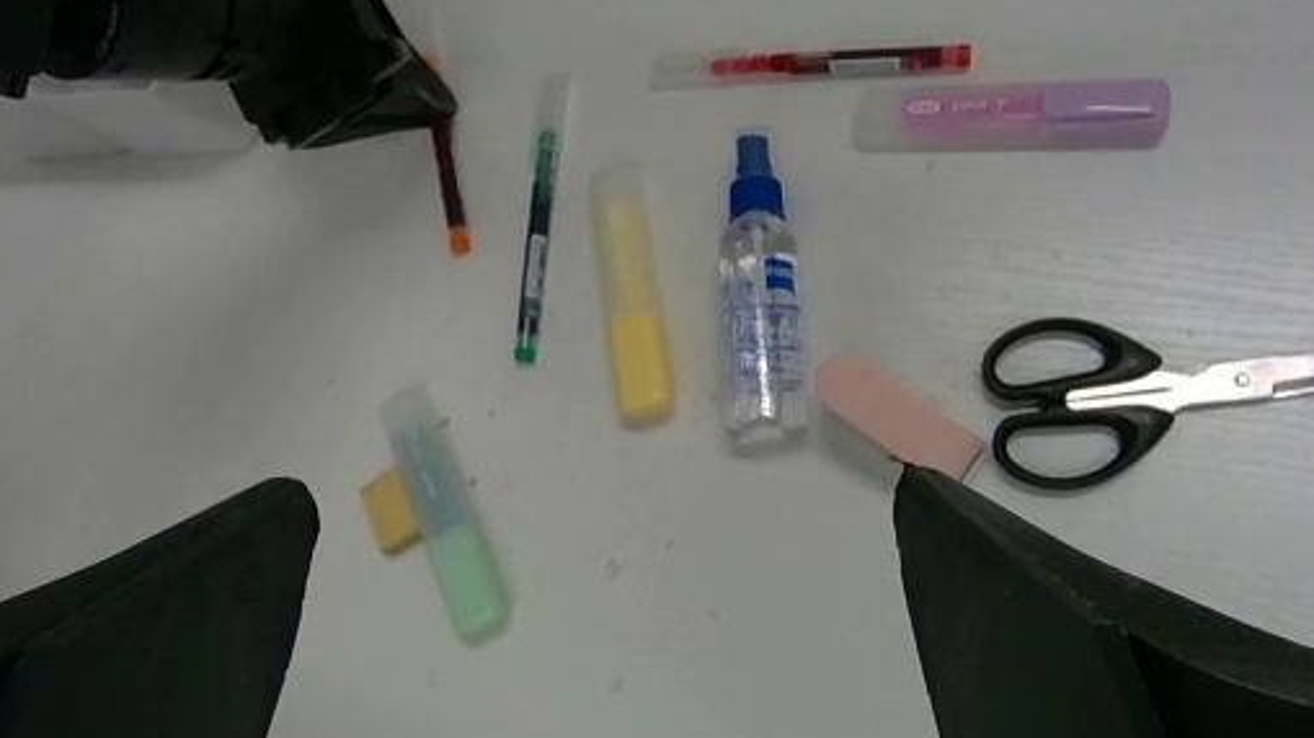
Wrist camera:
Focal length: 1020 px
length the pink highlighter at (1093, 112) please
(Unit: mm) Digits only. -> 119
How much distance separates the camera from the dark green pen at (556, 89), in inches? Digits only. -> 19.5
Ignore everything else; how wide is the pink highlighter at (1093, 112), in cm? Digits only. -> 2.4
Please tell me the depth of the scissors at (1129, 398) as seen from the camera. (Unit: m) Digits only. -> 0.366
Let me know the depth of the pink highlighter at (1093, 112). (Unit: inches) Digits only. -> 15.3
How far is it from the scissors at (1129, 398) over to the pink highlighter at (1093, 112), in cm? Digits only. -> 11.1
